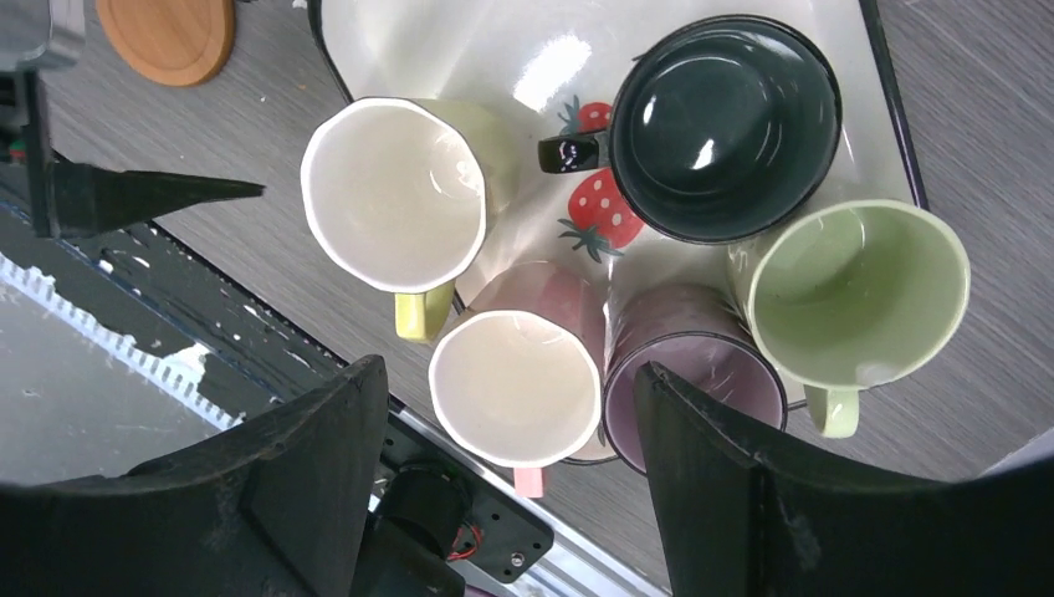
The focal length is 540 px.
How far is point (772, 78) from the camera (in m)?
0.258
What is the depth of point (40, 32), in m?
0.114
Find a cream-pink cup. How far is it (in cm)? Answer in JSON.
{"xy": [515, 387], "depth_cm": 26.6}
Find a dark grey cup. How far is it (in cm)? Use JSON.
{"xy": [728, 126], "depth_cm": 28.9}
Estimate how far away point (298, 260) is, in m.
0.377
